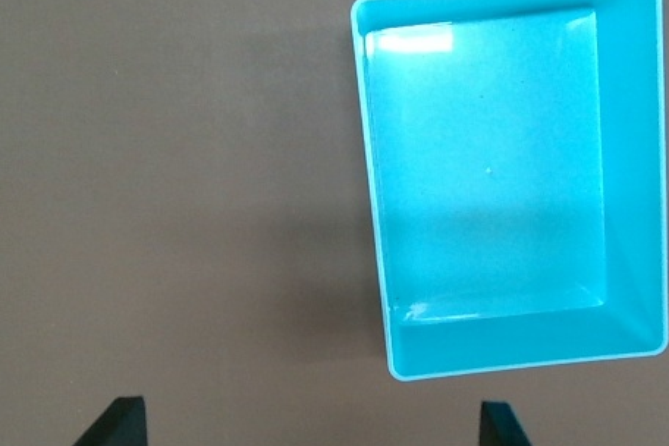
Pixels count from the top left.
Checking alignment with the box near 492,163: does the arm go left or right? right
How far to go forward till I'm level with the box near 492,163 (centimeters)? Number only. 40.0
